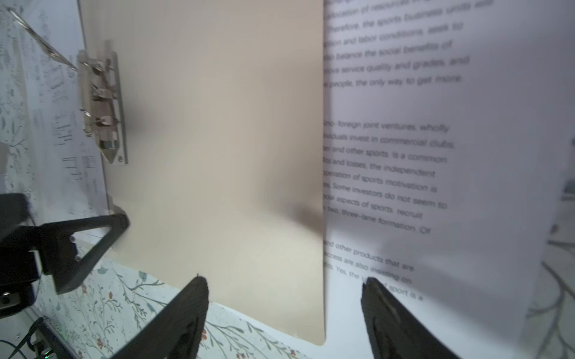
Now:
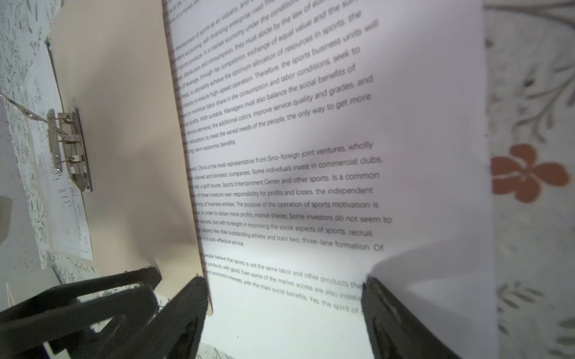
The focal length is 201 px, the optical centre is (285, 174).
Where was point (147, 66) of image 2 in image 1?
[258, 81]
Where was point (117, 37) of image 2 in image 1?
[215, 13]
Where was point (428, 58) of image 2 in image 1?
out of view
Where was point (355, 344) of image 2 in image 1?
out of view
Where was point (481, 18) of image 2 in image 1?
out of view
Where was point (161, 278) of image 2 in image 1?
hidden
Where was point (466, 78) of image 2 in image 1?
out of view
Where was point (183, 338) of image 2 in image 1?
on the gripper
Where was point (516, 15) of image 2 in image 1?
out of view
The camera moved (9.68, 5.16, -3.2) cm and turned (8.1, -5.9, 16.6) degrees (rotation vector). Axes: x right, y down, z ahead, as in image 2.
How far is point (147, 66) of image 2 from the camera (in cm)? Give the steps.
In image 1: (258, 81)
Lens distortion: small, but non-square pixels can throw off triangulation
Depth ≈ 16.3 cm
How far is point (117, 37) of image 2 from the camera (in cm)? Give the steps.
In image 1: (215, 13)
Lens distortion: small, but non-square pixels can throw off triangulation
Depth ≈ 18.1 cm
